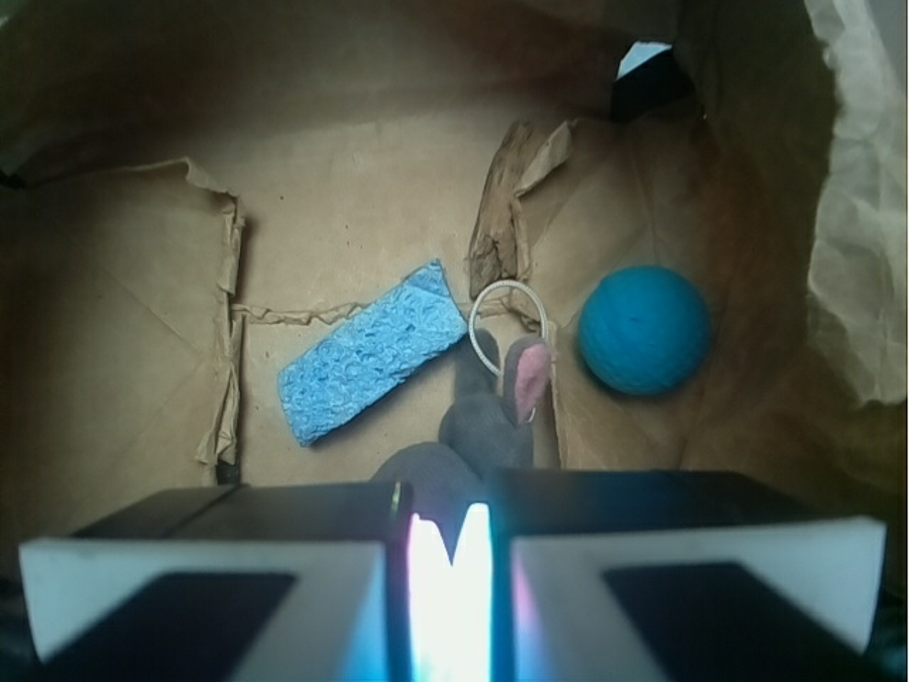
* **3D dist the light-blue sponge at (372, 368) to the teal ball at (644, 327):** 3.4in
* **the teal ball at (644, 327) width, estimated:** 1.6in
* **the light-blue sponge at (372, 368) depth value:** 6.0in
